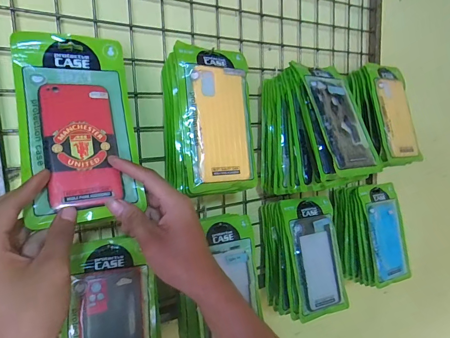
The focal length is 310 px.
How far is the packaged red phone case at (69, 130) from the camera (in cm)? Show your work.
Edges: (69, 35), (85, 223)
Real size ≈ 20.6 cm
Size in pixels = √((85 - 69)² + (223 - 35)²) = 189 px
Depth = focal length × real size / size in pixels = 310 × 20.6 / 189 = 33.8 cm
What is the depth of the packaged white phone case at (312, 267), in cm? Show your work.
Edges: (301, 198), (321, 316)
Real size ≈ 22.0 cm
Size in pixels = √((321 - 301)² + (316 - 198)²) = 120 px
Depth = focal length × real size / size in pixels = 310 × 22.0 / 120 = 56.8 cm
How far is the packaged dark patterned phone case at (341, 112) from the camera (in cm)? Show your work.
Edges: (294, 61), (344, 177)
Real size ≈ 20.9 cm
Size in pixels = √((344 - 294)² + (177 - 61)²) = 126 px
Depth = focal length × real size / size in pixels = 310 × 20.9 / 126 = 51.4 cm
